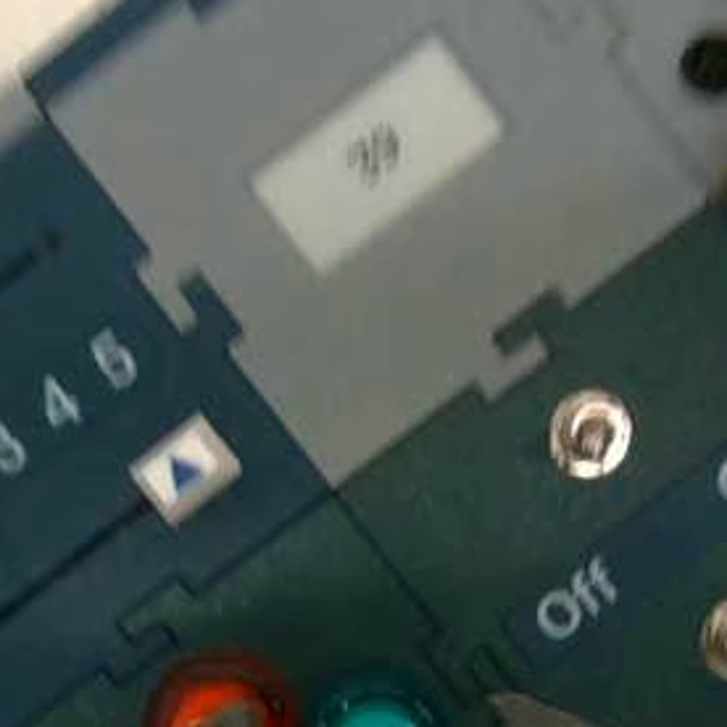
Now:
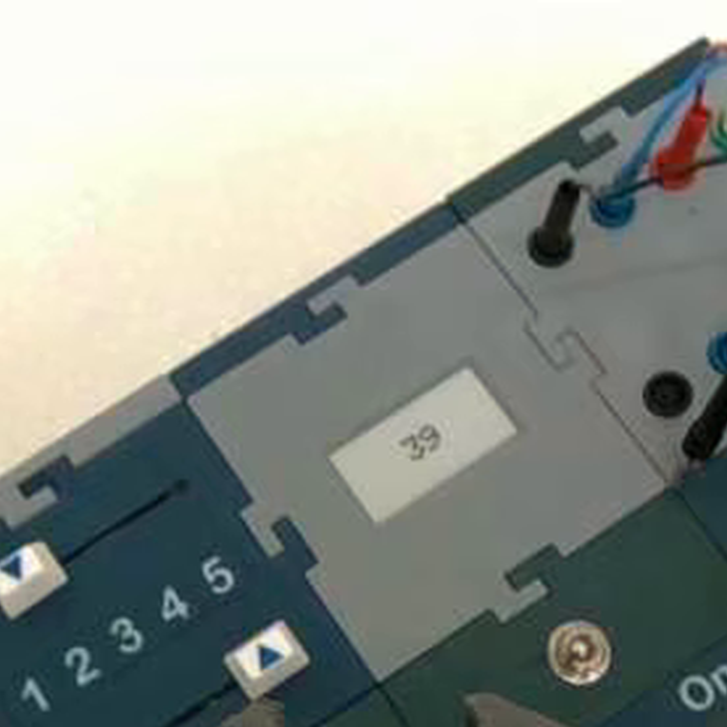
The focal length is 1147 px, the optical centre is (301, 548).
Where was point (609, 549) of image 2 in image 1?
[630, 291]
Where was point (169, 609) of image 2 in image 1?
[54, 409]
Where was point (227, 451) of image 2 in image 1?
[110, 185]
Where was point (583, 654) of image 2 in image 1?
[596, 436]
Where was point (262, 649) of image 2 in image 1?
[176, 463]
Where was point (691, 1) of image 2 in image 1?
out of view
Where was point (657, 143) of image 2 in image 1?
out of view
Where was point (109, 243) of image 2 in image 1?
out of view
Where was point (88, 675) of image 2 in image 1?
out of view
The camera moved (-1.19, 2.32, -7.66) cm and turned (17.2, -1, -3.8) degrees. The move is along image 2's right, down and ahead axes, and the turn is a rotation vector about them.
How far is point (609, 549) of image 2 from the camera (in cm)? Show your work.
Same point in image 1: (630, 291)
Lens distortion: small
With the camera's turn undone = (630, 291) rotated by (-17.2, 1, 3.8) degrees = (650, 662)
Disparity in y = 662 - 549 = 113 px
Pixels from centre = 662 - 548 = 114 px
Depth = (focal length * move down - pixels from centre * move ahead) / disparity = (1147 * 2.32 - 114 * (-7.66)) / 113 = (2661.04 - (-873.24)) / 113 = 3534.28 / 113 = 31.3 cm
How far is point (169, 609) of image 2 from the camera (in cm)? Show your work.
Same point in image 1: (54, 409)
Lens distortion: small
With the camera's turn undone = (54, 409) rotated by (-17.2, 1, 3.8) degrees = (72, 740)
Disparity in y = 740 - 609 = 131 px
Pixels from centre = 740 - 548 = 192 px
Depth = (focal length * move down - pixels from centre * move ahead) / disparity = (1147 * 2.32 - 192 * (-7.66)) / 131 = (2661.04 - (-1470.72)) / 131 = 4131.76 / 131 = 31.5 cm
